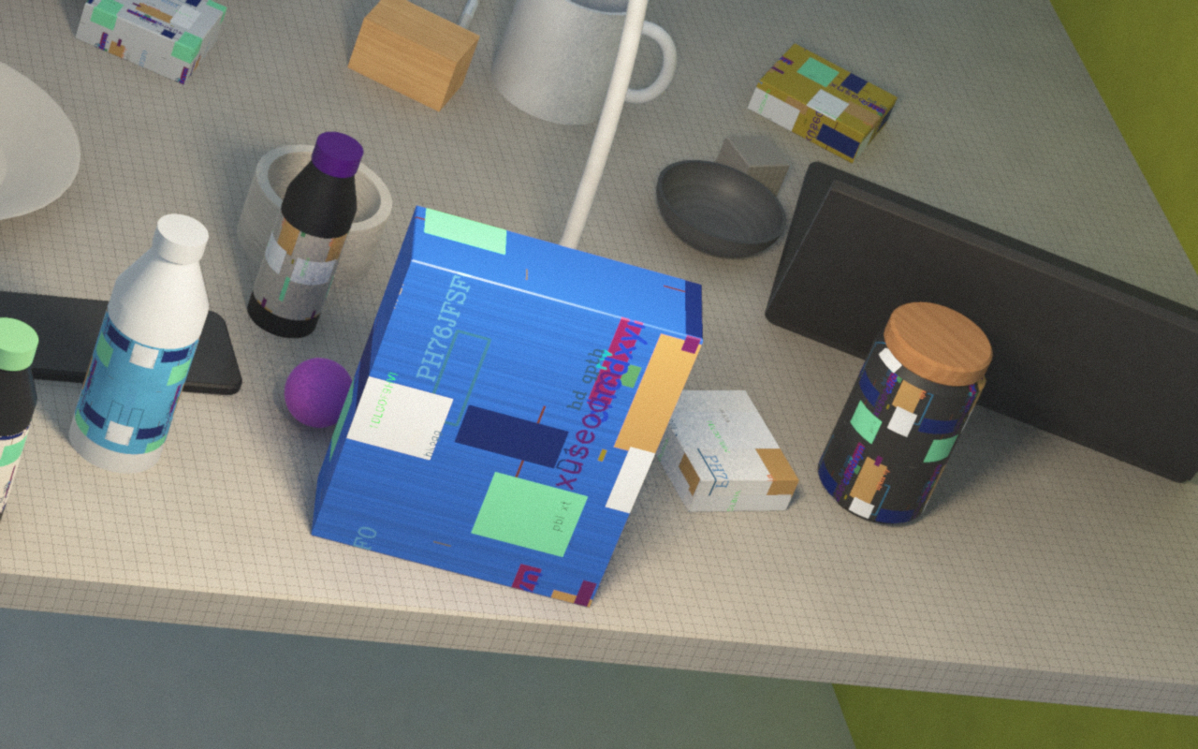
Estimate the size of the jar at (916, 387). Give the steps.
Real span ≈ 14.6 cm
Edge pixels: (855, 515), (954, 310)
Apparent span = √((954 − 855)² + (515 − 310)²) = 228 px
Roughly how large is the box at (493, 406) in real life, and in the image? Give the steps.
Real span ≈ 18.0 cm
Edge pixels: (357, 368), (655, 451)
Apparent span = √((655 − 357)² + (451 − 368)²) = 309 px
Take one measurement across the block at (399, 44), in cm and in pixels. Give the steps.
Real span ≈ 7.9 cm
Edge pixels: (361, 26), (464, 76)
Apparent span = √((464 − 361)² + (76 − 26)²) = 114 px
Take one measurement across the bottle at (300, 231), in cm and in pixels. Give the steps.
Real span ≈ 4.5 cm
Edge pixels: (275, 222), (343, 246)
Apparent span = √((343 − 275)² + (246 − 222)²) = 72 px
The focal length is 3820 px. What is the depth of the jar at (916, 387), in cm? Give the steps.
Depth = focal length × real span / apparent span = 3820 × 14.6 / 228 = 244.6 cm
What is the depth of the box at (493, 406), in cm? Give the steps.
Depth = focal length × real span / apparent span = 3820 × 18.0 / 309 = 222.5 cm
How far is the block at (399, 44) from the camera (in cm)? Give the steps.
Depth = focal length × real span / apparent span = 3820 × 7.9 / 114 = 264.7 cm
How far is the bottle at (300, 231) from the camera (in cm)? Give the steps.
Depth = focal length × real span / apparent span = 3820 × 4.5 / 72 = 238.8 cm
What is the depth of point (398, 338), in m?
2.174
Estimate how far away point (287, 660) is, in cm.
313.1
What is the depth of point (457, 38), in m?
2.672
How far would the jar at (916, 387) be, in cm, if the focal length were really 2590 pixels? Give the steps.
Depth = focal length × real span / apparent span = 2590 × 14.6 / 228 = 165.9 cm
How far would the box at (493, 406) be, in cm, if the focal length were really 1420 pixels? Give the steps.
Depth = focal length × real span / apparent span = 1420 × 18.0 / 309 = 82.7 cm
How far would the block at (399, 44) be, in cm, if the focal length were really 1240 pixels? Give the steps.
Depth = focal length × real span / apparent span = 1240 × 7.9 / 114 = 85.9 cm
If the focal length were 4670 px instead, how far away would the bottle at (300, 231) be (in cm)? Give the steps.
Depth = focal length × real span / apparent span = 4670 × 4.5 / 72 = 291.9 cm
